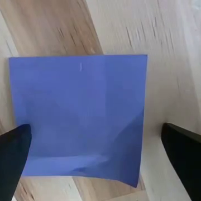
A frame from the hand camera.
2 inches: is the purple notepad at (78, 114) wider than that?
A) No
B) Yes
B) Yes
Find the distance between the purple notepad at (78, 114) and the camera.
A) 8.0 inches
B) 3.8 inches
B) 3.8 inches
